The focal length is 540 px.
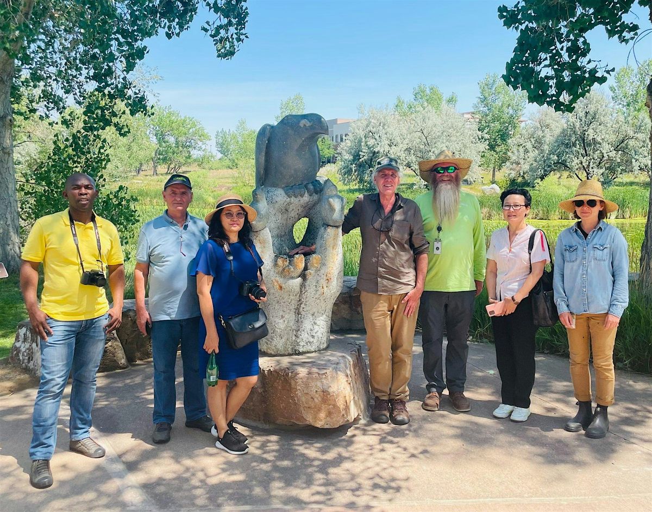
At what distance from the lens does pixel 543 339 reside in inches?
228

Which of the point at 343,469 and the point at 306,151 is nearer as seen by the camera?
the point at 343,469

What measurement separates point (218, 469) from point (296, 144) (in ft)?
7.75

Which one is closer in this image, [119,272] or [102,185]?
[119,272]

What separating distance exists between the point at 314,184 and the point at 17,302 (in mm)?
5791

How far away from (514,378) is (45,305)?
10.5ft

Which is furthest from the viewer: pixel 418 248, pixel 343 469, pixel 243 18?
pixel 243 18

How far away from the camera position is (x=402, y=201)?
12.7ft

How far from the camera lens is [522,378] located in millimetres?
3910

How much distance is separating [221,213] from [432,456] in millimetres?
2027

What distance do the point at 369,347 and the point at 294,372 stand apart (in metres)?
0.61

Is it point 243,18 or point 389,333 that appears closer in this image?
point 389,333

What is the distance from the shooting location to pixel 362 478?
3.15m

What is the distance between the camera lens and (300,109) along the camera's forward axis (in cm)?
4534

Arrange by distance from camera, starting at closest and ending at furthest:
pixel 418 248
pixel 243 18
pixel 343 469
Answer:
pixel 343 469 < pixel 418 248 < pixel 243 18

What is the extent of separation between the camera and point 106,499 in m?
2.91

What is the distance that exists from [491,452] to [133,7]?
7.14 m

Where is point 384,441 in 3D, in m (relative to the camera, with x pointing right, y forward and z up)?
(0.40, 3.63, -1.26)

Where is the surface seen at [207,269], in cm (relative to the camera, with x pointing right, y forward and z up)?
(-70, 320, -8)

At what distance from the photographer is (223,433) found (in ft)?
11.4

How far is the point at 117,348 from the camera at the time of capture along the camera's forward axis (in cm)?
523

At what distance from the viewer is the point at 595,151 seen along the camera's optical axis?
23609mm

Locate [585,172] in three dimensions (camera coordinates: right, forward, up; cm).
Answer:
(1172, 2419, 375)
